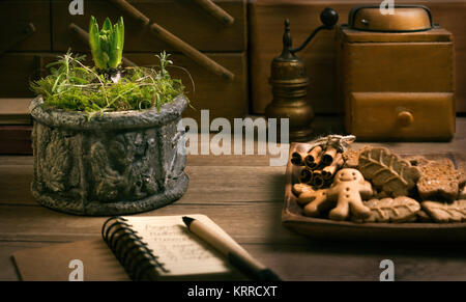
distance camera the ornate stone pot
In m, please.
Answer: Somewhere near 1.149 meters.
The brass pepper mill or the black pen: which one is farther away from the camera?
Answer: That would be the brass pepper mill.
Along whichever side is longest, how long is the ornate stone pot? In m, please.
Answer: My estimate is 0.173 meters.
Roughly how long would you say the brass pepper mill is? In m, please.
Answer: Roughly 0.198 meters.
